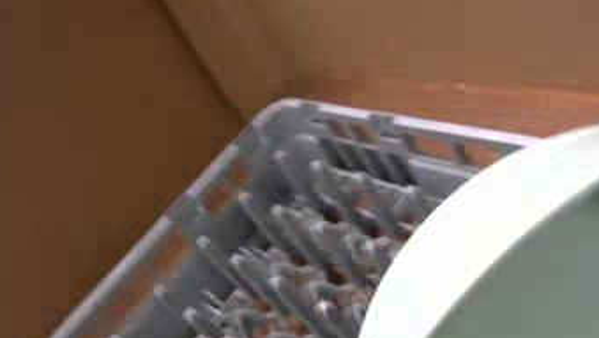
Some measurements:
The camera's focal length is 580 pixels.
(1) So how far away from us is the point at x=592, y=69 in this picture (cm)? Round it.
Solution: Approx. 50 cm
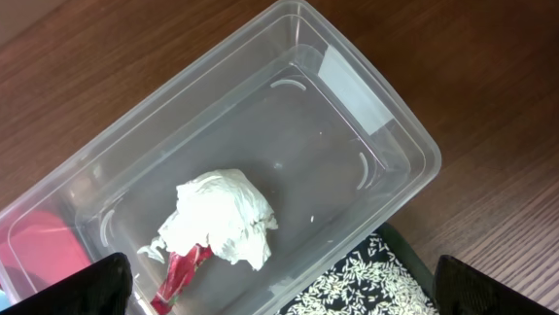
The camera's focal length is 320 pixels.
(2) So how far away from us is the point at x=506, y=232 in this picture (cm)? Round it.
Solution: Approx. 32 cm
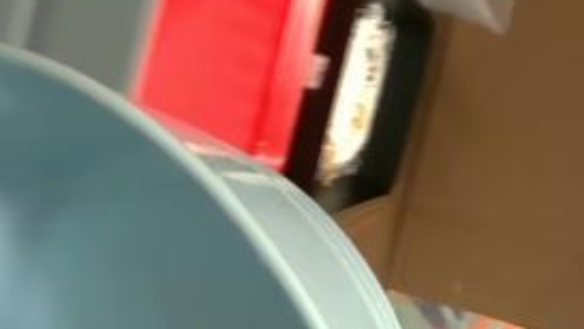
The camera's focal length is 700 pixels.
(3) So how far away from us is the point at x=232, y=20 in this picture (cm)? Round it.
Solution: Approx. 38 cm
